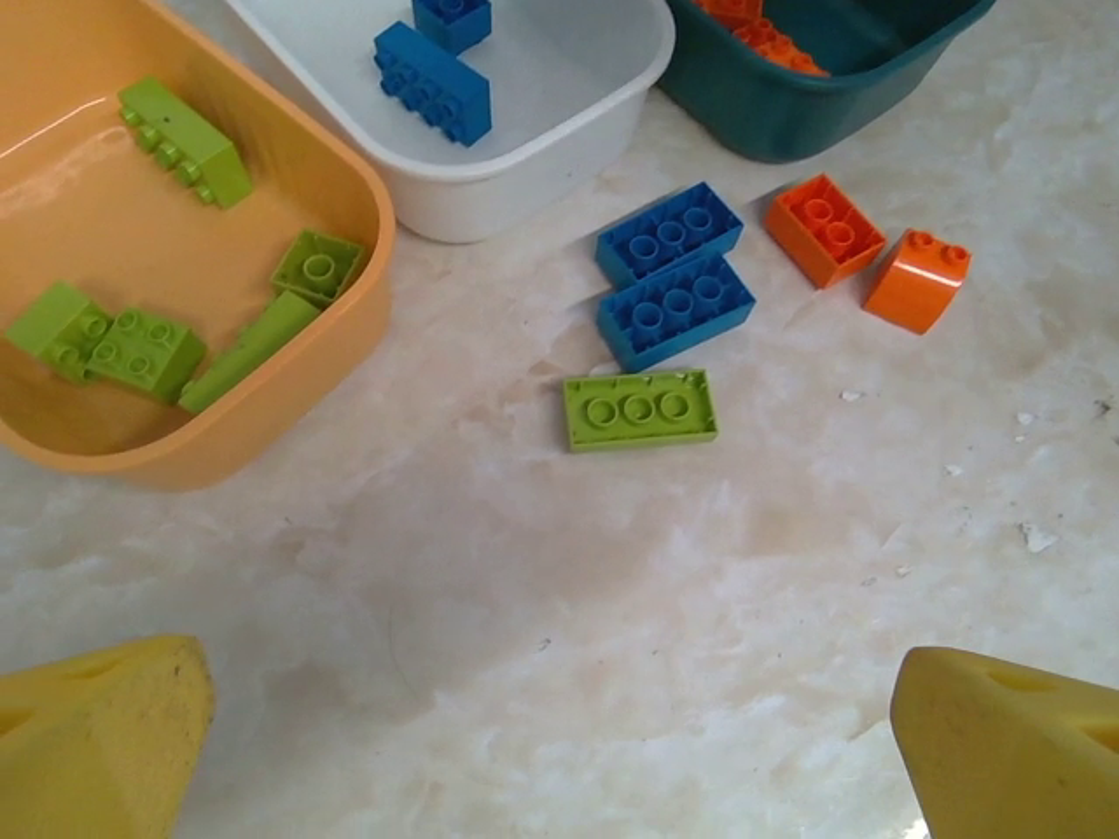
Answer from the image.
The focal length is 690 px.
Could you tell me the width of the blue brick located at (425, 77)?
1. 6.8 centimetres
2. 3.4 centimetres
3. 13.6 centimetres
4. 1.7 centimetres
2.
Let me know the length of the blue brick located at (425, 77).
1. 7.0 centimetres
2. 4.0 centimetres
1.
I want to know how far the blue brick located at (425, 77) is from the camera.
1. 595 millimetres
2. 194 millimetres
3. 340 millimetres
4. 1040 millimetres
3.
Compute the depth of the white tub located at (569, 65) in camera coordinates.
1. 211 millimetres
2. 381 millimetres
2.
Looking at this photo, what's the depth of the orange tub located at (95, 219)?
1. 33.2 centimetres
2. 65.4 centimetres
1.
